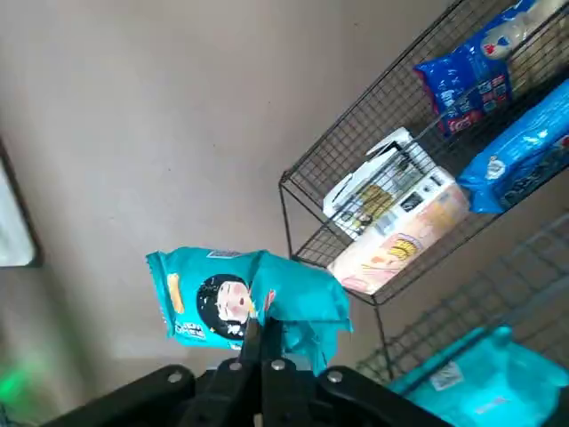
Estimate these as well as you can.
So how far away from us is the teal chips bag near (x=245, y=302) in this picture? 155 mm
Next: point (x=481, y=388) or point (x=76, y=216), which is closer to the camera? point (x=481, y=388)
what's the real distance point (x=481, y=388) to the teal chips bag near (x=245, y=302) 128 mm
Length of the straight line joining point (x=469, y=44) and point (x=271, y=198)? 335 mm
Is point (x=122, y=409) nearer to the point the photo was taken from than point (x=82, y=111)? (yes/no) yes
